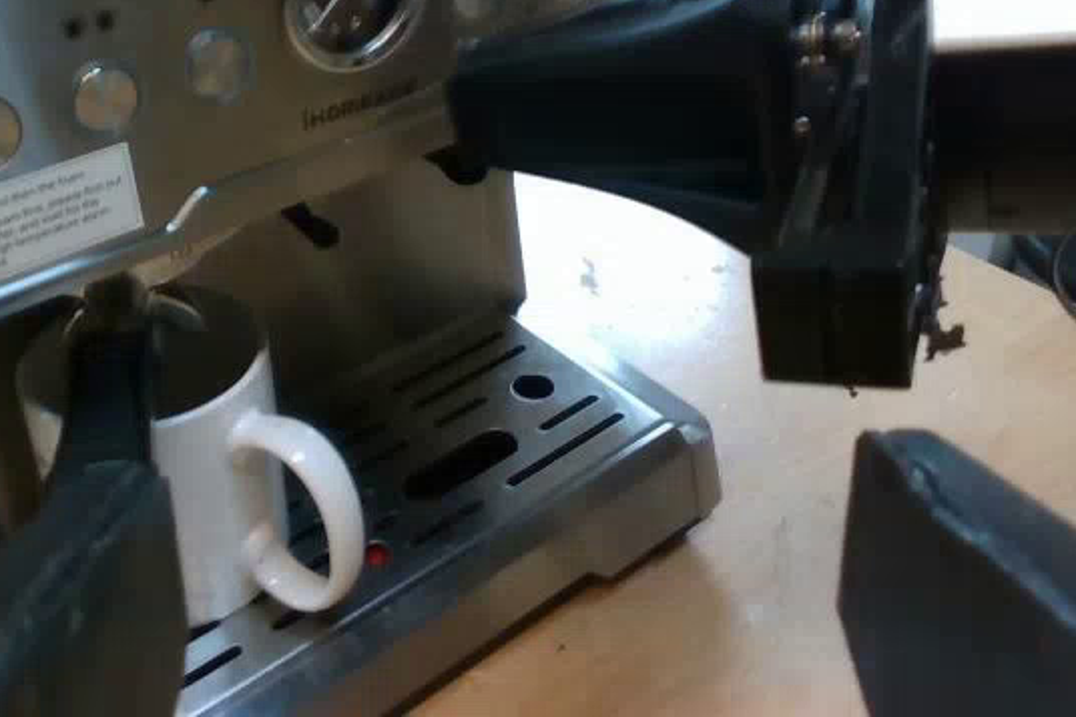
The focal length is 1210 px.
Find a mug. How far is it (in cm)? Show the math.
Position in the image: (219, 434)
Edges: (214, 291), (284, 603)
Size in pixels = √((284 − 214)² + (603 − 291)²) = 320 px
True size ≈ 11.0 cm
Depth = focal length × true size / size in pixels = 1210 × 11.0 / 320 = 41.6 cm
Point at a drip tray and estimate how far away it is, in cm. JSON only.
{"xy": [522, 474], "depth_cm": 48.9}
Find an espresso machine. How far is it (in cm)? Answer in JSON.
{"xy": [151, 39], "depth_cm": 28.8}
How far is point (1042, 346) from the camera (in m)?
0.66
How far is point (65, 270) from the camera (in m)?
0.30
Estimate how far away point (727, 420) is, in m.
0.60
